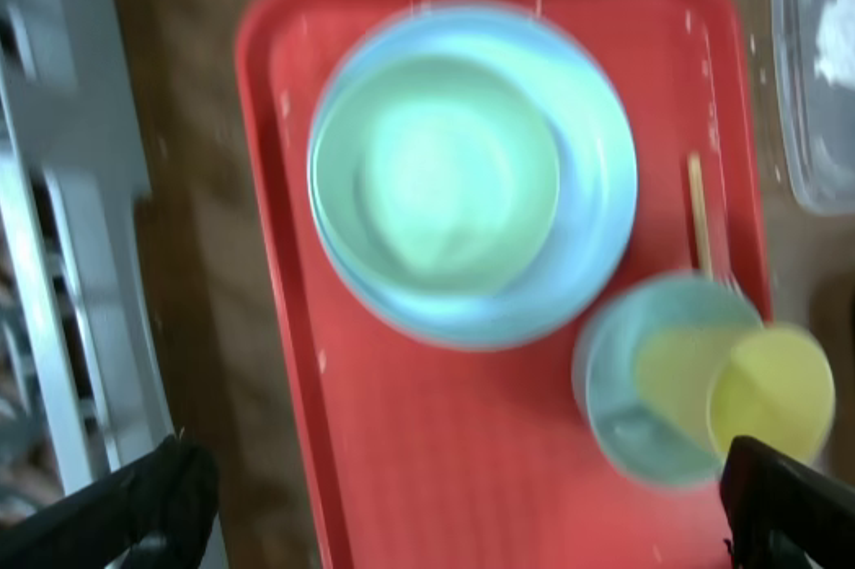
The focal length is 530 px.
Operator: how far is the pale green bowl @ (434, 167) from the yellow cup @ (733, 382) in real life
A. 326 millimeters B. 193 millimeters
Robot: B. 193 millimeters
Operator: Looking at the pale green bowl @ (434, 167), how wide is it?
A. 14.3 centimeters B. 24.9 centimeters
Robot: A. 14.3 centimeters
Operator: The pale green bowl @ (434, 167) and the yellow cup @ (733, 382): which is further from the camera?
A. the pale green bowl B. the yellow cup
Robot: A. the pale green bowl
